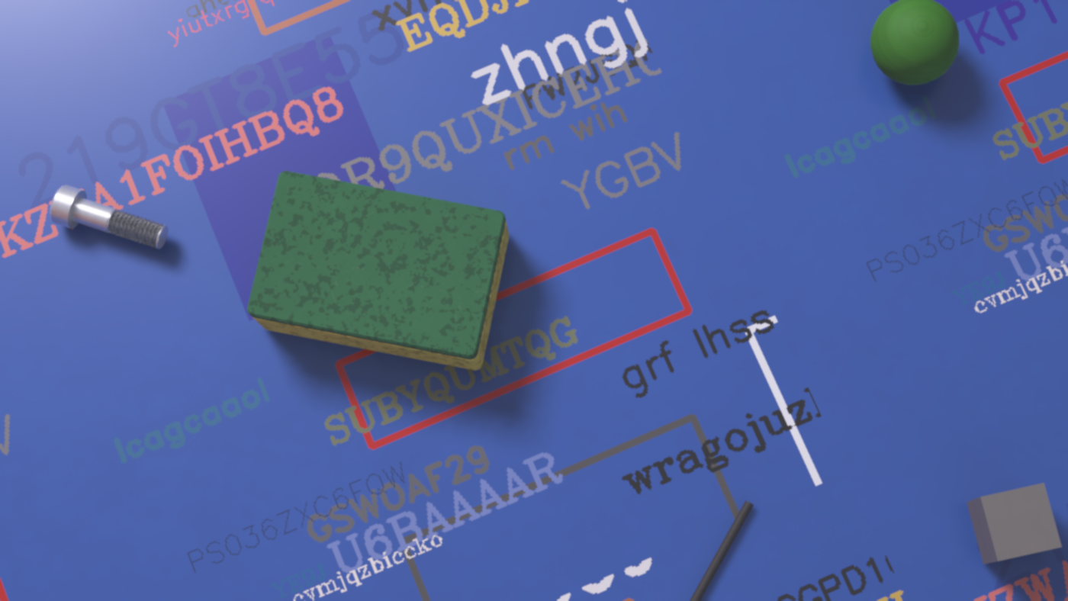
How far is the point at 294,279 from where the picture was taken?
0.755 meters

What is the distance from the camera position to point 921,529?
760 mm

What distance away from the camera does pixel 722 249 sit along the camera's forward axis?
2.586 ft

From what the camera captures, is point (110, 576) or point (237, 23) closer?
point (110, 576)

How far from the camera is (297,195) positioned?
76.2 centimetres

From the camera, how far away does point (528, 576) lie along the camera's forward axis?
76.2cm

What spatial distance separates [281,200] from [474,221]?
0.087 meters

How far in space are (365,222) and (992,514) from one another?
30.0 cm

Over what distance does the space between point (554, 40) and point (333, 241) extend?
0.148 m

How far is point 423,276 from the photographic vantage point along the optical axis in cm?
75.3

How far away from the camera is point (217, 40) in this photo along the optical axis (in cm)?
81.7

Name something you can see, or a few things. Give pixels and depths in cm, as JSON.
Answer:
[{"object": "sponge", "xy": [379, 270], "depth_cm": 75.4}, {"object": "block", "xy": [1014, 523], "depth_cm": 73.2}]

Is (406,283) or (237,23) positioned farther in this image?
(237,23)

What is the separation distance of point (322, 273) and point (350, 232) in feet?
0.073

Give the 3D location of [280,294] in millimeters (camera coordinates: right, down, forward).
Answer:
(-112, -3, 754)

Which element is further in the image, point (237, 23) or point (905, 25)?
point (237, 23)

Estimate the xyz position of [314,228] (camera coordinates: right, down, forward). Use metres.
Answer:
(-0.097, -0.032, 0.759)

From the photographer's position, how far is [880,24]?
2.546ft
